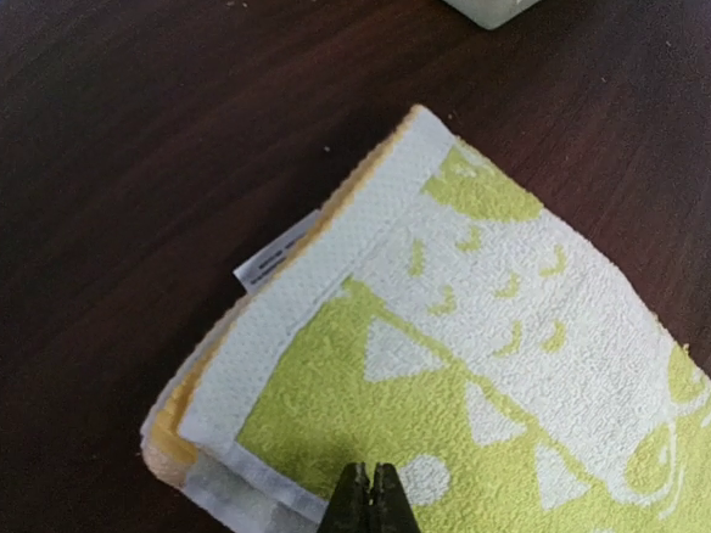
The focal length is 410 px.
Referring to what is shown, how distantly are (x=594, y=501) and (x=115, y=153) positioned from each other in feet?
0.660

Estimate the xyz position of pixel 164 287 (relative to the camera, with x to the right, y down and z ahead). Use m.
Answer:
(-0.059, 0.006, 0.117)

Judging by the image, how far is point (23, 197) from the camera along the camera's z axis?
0.389ft

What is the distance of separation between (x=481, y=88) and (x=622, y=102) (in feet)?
0.273

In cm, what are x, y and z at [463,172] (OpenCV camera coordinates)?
(3.1, -2.7, 11.4)

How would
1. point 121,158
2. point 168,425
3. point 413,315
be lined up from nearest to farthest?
point 168,425, point 413,315, point 121,158

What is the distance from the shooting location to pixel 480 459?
3.96 inches

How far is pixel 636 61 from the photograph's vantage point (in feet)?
0.581

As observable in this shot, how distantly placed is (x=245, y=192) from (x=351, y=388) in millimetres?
70

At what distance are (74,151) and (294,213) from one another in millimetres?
91

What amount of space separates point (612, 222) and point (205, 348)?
0.154 metres

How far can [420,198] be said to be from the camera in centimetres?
11.1

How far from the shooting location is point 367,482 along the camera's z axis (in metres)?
0.088

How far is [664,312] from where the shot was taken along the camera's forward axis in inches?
5.28

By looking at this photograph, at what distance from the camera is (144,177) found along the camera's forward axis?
0.413ft

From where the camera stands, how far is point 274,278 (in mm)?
101

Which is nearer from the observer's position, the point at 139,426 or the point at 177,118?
the point at 139,426

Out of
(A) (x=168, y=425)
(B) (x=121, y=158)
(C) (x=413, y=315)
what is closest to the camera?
(A) (x=168, y=425)

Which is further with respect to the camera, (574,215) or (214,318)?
(574,215)

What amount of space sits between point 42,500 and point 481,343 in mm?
149

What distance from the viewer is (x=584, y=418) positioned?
0.107 metres

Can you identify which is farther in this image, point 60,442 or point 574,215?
point 574,215

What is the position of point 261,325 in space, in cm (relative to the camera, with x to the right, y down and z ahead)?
(-2.3, 1.4, 9.8)
